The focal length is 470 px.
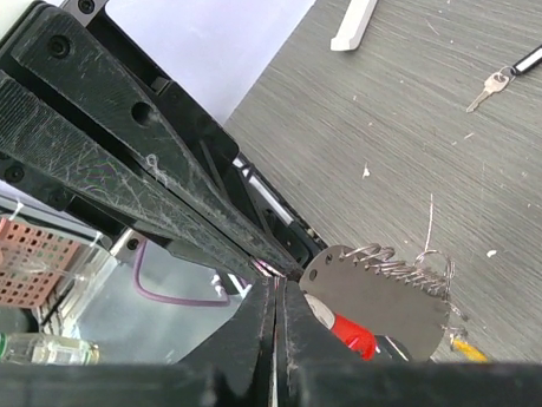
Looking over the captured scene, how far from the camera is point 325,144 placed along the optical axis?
2.119 feet

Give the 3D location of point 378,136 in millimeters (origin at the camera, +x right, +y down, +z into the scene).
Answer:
(136, -84, 590)

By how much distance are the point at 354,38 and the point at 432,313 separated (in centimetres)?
53.6

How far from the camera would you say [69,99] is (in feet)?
0.517

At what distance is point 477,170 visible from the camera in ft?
1.587

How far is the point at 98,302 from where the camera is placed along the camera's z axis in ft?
2.904

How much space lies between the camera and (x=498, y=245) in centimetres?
44.0

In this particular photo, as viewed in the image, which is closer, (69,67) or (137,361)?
(69,67)

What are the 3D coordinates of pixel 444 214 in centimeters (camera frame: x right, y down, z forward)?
(18.5, 1.2, 49.0)

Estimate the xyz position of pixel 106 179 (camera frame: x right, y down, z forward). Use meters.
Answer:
(-0.056, -0.008, 0.162)

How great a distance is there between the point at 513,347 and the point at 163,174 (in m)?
0.371

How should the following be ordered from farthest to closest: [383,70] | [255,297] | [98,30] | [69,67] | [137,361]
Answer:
1. [137,361]
2. [383,70]
3. [98,30]
4. [69,67]
5. [255,297]

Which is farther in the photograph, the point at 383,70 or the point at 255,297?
the point at 383,70

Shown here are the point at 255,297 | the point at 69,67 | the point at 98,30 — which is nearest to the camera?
the point at 255,297

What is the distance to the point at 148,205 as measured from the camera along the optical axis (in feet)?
0.535

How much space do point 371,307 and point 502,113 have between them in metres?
0.393

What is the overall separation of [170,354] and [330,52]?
516 mm

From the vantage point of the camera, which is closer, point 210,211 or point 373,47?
point 210,211

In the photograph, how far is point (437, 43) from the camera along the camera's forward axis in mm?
583

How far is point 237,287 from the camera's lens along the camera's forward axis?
0.651 m

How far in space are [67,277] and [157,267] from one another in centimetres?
31.3

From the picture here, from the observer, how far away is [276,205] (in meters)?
0.664

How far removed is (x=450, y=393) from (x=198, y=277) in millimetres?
703
